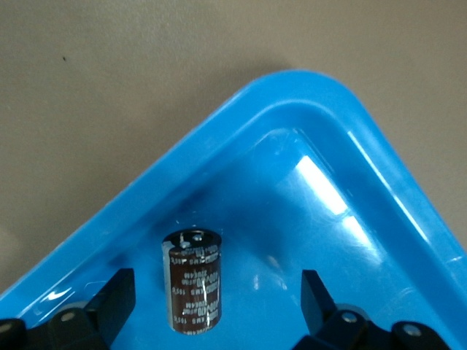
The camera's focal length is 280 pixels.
How long is the brown capacitor, measured along its longest visible side? 2.1 in.
how wide would u say the brown capacitor is 1.1 in.
What distance separates the brown capacitor from the camera? 5.3 in.
